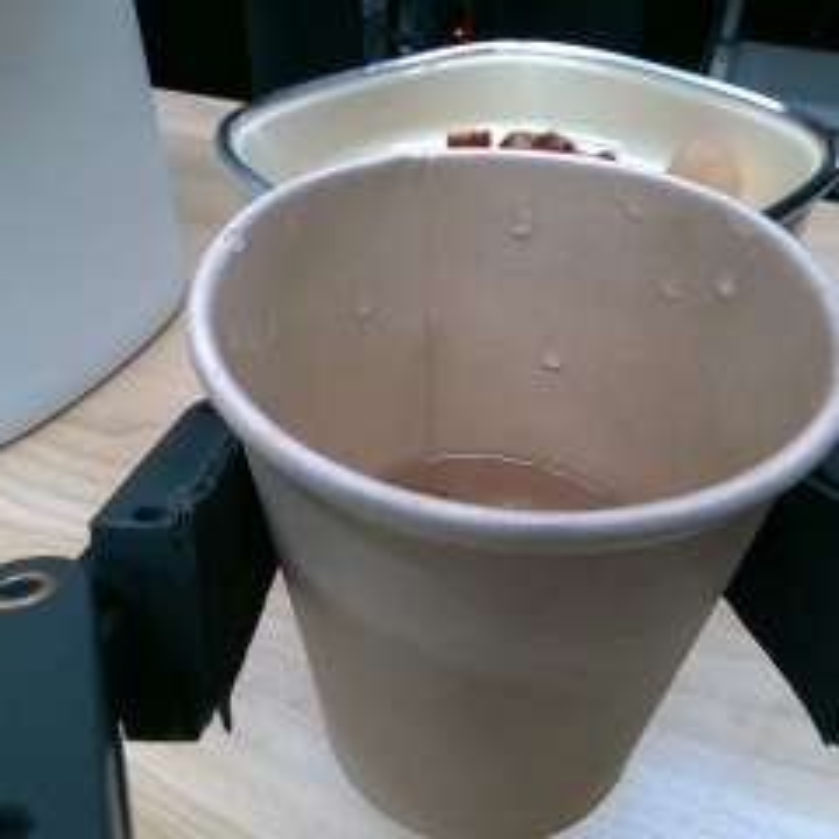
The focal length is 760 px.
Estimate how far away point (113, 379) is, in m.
0.33
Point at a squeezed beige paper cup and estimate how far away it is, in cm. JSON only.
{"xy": [533, 305], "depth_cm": 11.9}
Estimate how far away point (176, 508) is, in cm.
7.0
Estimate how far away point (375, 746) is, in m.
0.09
